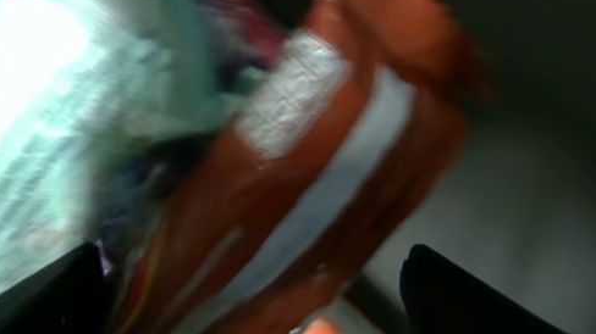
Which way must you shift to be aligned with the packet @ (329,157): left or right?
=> right
